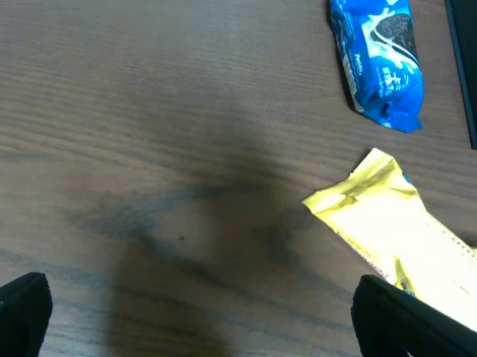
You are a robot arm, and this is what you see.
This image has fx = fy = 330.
fingertips → the blue Oreo pack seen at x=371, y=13: 24 centimeters
the yellow packet along-axis offset from the jaw tips: 6 centimeters
the yellow packet sideways correction: Right: 13 centimeters
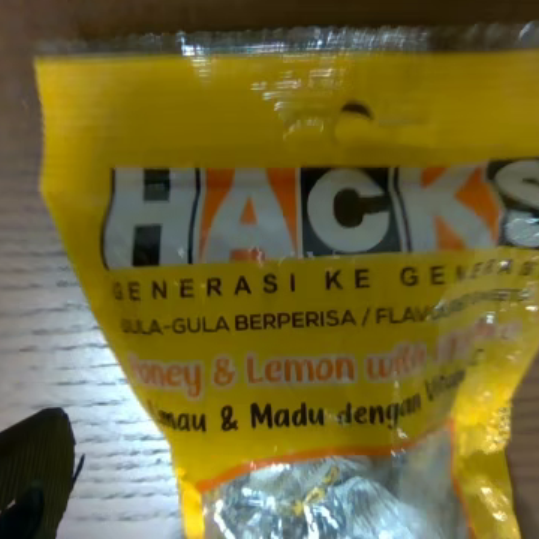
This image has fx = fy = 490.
fingertips → the packet: 5 centimeters
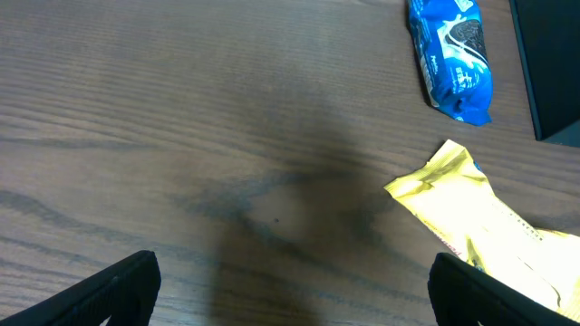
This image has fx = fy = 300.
fingertips → the yellow packet: 15 centimeters
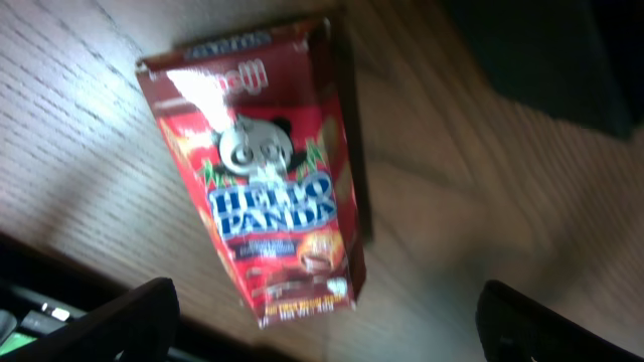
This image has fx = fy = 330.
fingertips → the packet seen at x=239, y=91: 8 centimeters
